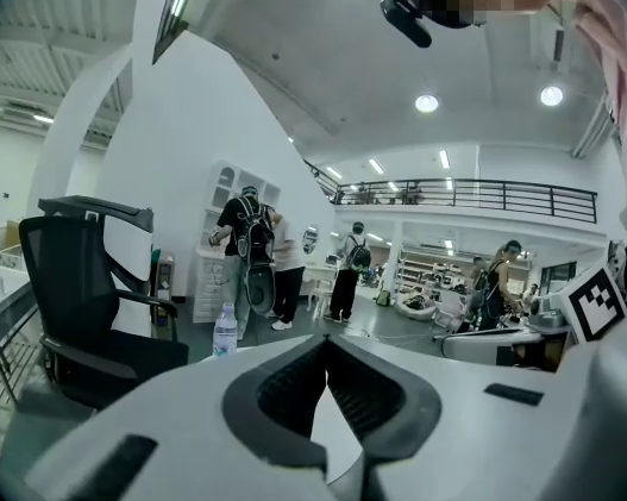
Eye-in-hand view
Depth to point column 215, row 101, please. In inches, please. 70.8 in
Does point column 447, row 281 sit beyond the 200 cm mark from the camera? yes
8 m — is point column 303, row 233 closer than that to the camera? yes
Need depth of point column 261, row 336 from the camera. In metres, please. 1.858 m
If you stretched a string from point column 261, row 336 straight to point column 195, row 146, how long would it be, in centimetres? 237.2 cm
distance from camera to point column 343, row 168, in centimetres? 720.4 cm
